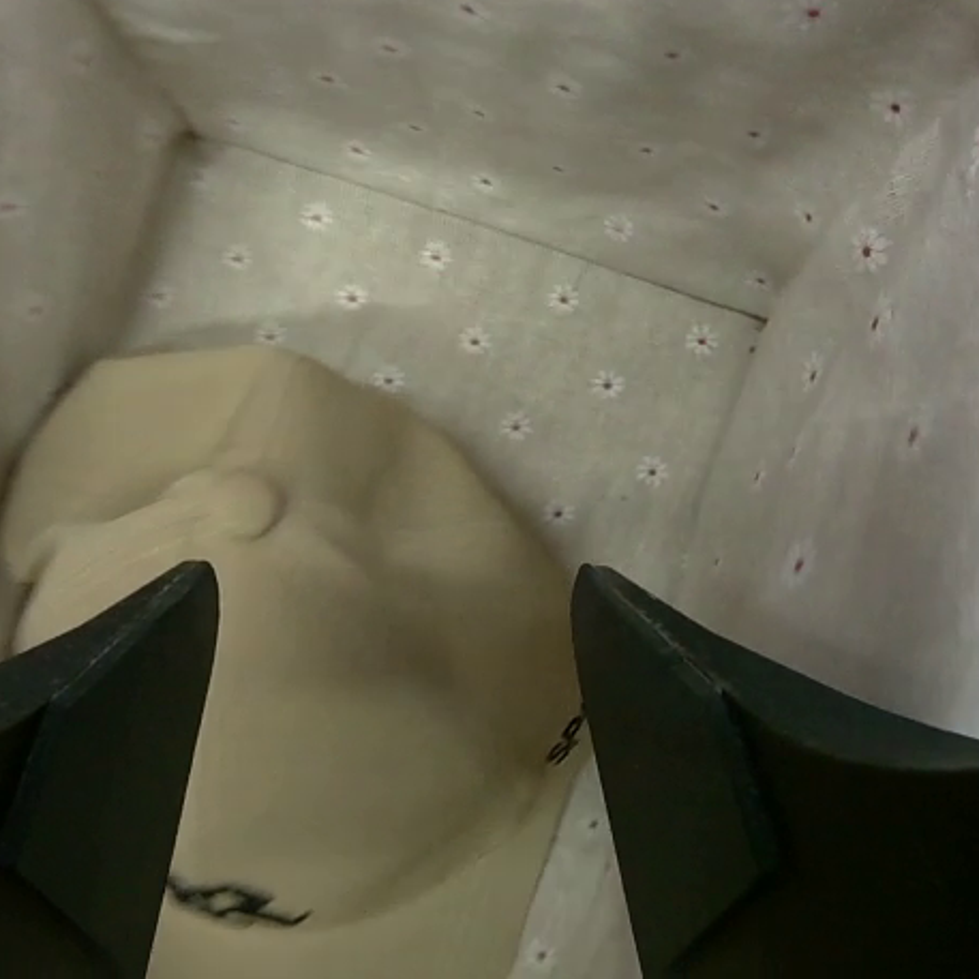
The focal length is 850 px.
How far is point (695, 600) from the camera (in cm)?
23.9
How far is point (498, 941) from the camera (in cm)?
28.0
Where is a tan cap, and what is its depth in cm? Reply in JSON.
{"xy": [382, 776], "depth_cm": 20.6}
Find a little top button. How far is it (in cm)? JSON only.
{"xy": [234, 502], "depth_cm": 19.9}
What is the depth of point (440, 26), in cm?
20.2
